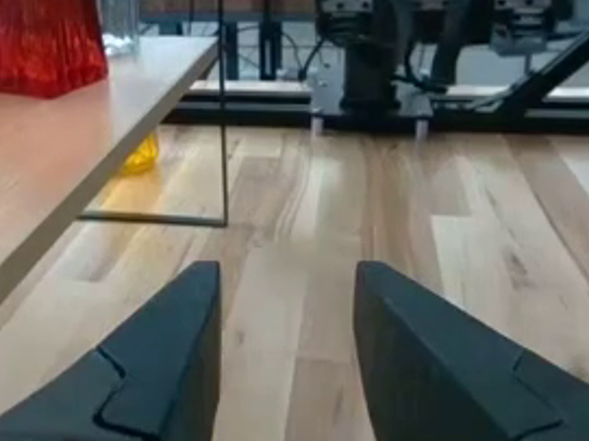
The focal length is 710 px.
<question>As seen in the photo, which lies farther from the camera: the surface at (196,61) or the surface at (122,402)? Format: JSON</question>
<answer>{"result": "surface at (196,61)"}</answer>
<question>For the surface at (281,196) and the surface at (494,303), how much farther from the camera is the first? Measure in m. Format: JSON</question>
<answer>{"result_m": 0.144}</answer>
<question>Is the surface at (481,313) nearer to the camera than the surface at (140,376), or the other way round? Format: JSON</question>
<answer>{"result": "surface at (140,376)"}</answer>
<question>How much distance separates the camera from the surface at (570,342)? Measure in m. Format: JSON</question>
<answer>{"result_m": 0.419}</answer>
